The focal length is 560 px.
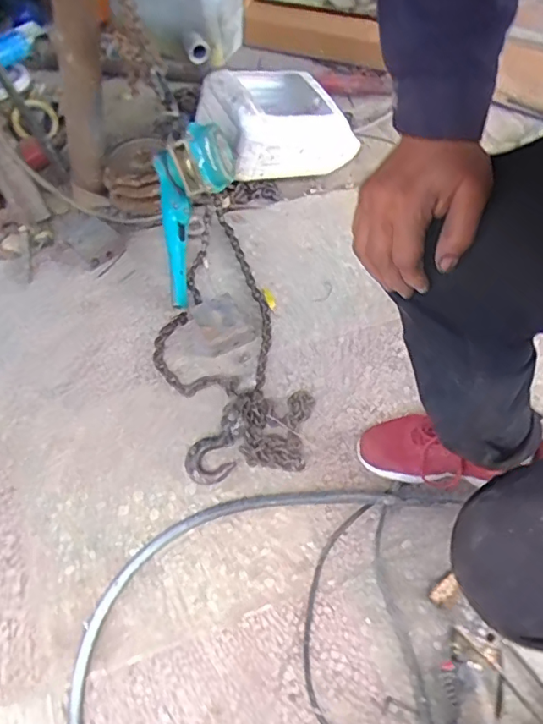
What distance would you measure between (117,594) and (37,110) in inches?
44.97

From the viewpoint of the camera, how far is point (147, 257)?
1141 millimetres

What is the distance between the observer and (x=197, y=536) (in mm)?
833

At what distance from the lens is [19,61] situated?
1499 mm

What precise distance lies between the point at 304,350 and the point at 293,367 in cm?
4.4

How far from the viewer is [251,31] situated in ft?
5.31

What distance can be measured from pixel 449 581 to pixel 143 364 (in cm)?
60.6

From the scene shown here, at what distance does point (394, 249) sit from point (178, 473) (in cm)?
54.4

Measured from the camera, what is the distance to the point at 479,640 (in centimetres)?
74.5

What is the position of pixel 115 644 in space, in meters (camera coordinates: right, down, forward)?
(-0.208, 0.377, 0.748)

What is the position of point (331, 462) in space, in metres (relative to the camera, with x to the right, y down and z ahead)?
(0.098, 0.163, 0.913)

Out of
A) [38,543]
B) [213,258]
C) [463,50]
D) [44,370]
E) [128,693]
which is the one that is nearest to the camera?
[463,50]

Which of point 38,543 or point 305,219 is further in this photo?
point 305,219

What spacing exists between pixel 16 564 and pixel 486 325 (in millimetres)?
713

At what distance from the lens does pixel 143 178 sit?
1.08 meters

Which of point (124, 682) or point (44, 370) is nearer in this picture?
point (124, 682)

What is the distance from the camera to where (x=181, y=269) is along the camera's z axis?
1.07 metres

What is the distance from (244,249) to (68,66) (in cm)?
45.8

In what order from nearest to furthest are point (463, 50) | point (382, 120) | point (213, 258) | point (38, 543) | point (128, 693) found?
point (463, 50) < point (128, 693) < point (38, 543) < point (213, 258) < point (382, 120)

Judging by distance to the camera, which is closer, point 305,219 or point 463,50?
point 463,50

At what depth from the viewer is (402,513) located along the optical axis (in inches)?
33.80

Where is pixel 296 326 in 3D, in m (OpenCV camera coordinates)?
(0.047, -0.066, 1.051)

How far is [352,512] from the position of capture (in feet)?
2.85
